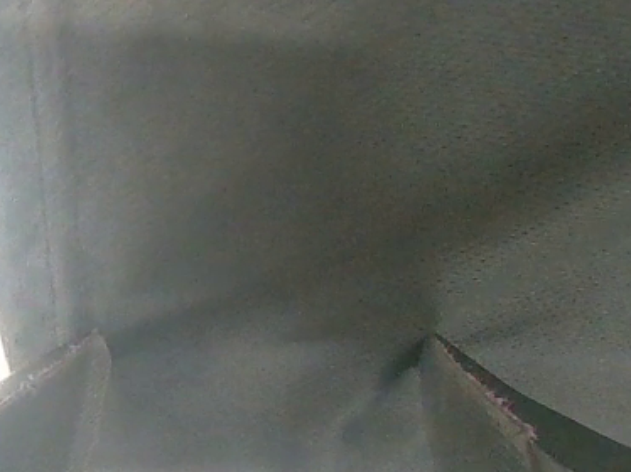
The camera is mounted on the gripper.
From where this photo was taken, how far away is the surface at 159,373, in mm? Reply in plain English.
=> The distance between the lens and the surface at 159,373 is 141 mm.
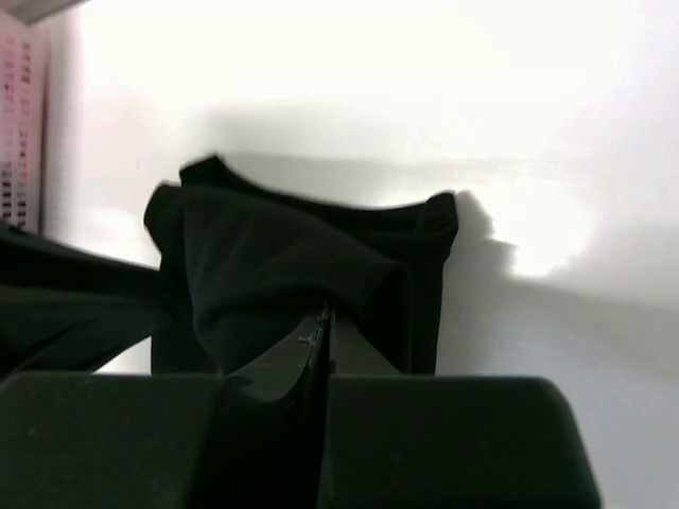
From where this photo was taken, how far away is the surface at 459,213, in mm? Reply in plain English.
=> The distance between the lens and the surface at 459,213 is 166 mm.
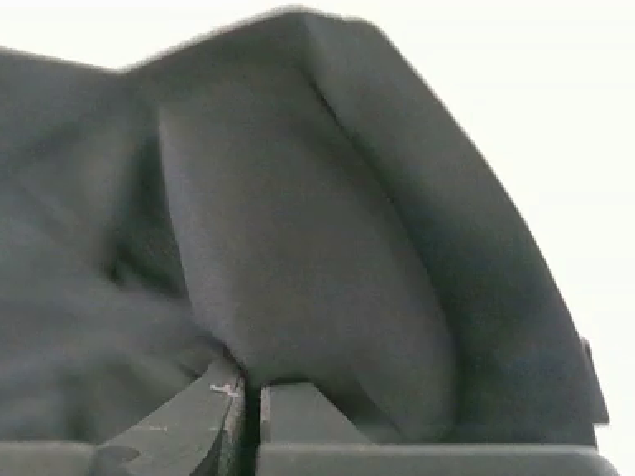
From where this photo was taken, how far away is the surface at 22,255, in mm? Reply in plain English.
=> The distance between the lens and the surface at 22,255 is 245 mm.
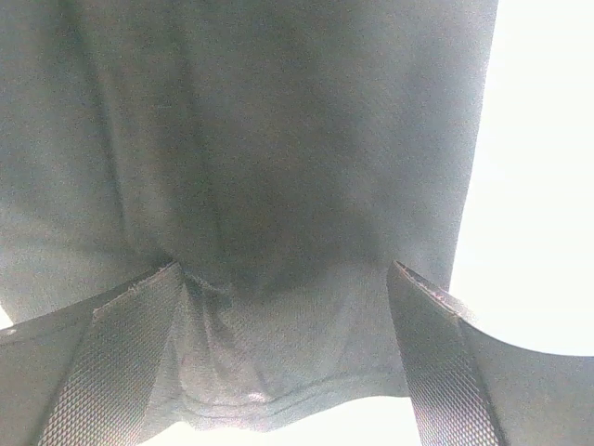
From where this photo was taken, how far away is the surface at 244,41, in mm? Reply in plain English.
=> The distance between the lens and the surface at 244,41 is 112 mm.
